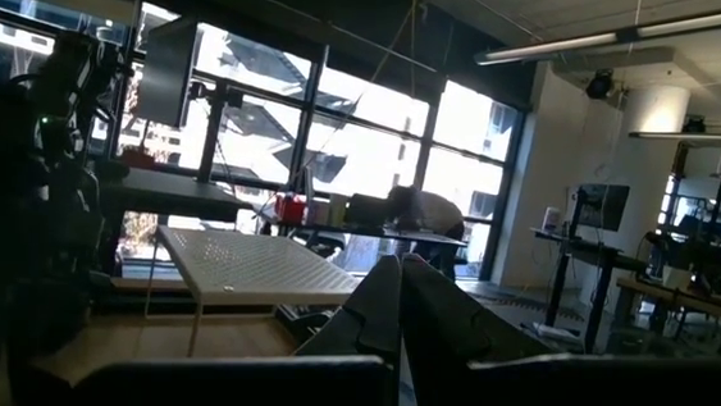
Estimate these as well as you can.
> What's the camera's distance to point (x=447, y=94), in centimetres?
I'd say 433.9cm.
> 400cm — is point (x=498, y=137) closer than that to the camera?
nope
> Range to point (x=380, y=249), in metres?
Approximately 3.964m.
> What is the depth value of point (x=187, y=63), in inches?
It's 44.6in away.
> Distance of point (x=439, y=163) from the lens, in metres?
I'd say 4.490m.
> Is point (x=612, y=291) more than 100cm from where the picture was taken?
yep
